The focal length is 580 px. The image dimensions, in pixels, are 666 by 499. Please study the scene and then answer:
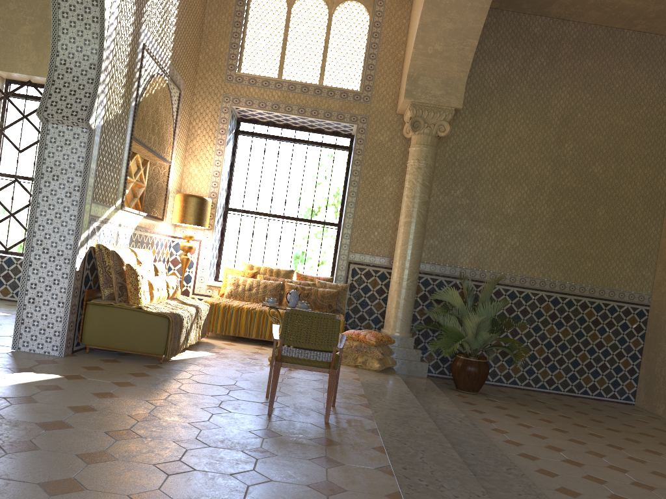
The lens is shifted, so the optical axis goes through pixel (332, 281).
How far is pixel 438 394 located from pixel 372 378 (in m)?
1.30

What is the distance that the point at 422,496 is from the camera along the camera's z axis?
463 cm

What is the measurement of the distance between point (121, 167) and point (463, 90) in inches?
271

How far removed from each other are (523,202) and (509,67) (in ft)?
9.88

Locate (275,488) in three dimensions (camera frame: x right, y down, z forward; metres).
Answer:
(-0.43, 1.56, 4.35)

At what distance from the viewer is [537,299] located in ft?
42.6

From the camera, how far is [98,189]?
823 centimetres

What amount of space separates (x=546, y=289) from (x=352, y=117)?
5.81 metres

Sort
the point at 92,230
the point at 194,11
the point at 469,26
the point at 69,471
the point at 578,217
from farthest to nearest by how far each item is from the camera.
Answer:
1. the point at 578,217
2. the point at 194,11
3. the point at 469,26
4. the point at 92,230
5. the point at 69,471

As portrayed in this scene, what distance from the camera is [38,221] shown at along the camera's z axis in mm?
7740

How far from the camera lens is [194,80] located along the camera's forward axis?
41.2 feet

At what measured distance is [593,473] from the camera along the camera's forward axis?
7225 millimetres

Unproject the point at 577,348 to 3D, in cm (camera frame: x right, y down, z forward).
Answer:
(553, 152, 1304)

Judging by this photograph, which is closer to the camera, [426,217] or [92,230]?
[92,230]

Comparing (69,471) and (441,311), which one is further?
(441,311)

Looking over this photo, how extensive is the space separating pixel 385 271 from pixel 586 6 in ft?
23.0

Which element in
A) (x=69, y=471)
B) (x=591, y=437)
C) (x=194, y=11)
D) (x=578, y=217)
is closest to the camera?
(x=69, y=471)

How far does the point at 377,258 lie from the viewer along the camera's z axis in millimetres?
12873

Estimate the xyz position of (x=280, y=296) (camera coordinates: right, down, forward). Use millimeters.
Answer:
(-1112, 318, 12226)

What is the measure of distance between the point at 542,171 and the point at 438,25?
4.12 metres

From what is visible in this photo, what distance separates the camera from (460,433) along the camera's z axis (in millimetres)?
7535

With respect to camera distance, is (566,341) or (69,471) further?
(566,341)

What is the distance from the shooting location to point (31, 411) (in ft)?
17.5
